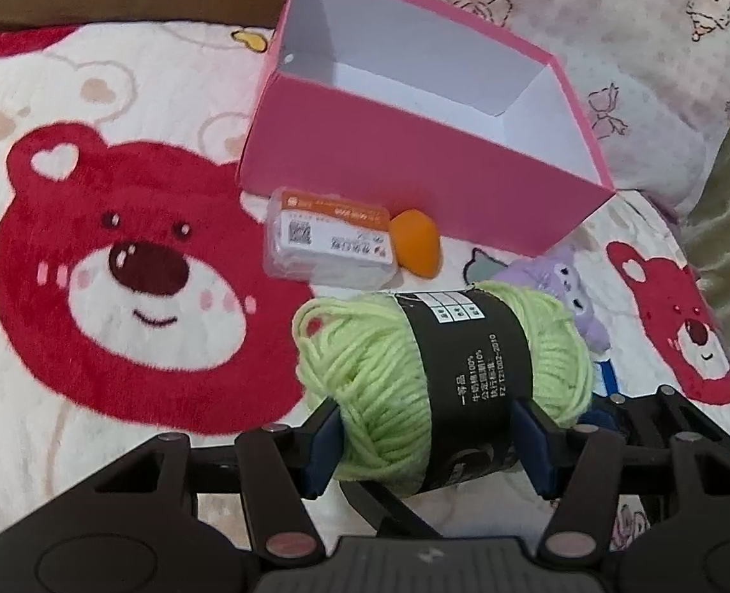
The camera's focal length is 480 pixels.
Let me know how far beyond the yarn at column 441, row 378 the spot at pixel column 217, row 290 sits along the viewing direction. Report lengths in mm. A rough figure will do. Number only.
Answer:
148
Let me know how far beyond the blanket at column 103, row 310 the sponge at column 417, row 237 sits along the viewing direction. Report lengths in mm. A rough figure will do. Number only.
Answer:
93
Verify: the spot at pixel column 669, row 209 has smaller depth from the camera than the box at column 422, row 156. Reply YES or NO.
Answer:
NO
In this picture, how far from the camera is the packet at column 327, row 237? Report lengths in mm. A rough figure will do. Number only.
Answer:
309
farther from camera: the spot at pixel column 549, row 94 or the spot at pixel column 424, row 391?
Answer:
spot at pixel column 549, row 94
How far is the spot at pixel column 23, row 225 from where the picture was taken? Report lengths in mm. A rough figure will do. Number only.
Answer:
247
